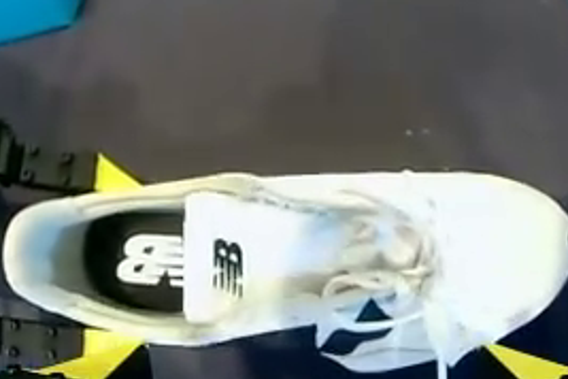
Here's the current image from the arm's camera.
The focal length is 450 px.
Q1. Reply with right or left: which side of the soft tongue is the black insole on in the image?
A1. left

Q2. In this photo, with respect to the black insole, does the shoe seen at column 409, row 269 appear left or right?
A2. right

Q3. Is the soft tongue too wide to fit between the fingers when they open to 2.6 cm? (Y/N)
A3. Y

